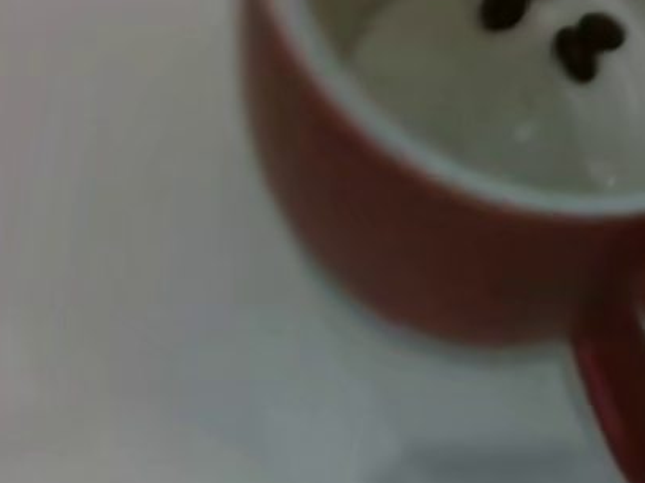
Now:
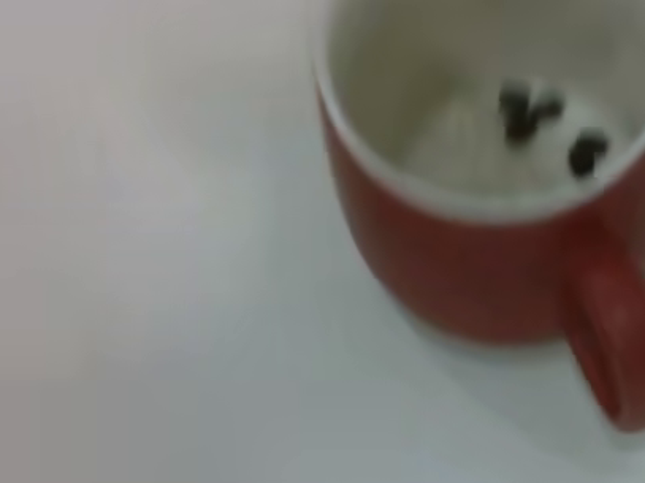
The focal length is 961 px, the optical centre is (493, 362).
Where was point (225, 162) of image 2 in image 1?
out of view
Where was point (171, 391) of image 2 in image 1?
out of view
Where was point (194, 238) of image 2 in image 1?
out of view
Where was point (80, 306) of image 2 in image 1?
out of view
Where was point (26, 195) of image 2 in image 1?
out of view
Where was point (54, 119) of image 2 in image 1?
out of view
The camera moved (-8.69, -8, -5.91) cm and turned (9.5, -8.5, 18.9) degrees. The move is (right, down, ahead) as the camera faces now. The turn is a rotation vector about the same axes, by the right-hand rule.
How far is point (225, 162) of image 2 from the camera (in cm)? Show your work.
Same point in image 1: out of view, so can't triangulate
Estimated depth ≈ 30.4 cm
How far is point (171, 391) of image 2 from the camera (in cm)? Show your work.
Same point in image 1: out of view, so can't triangulate
Estimated depth ≈ 29.4 cm
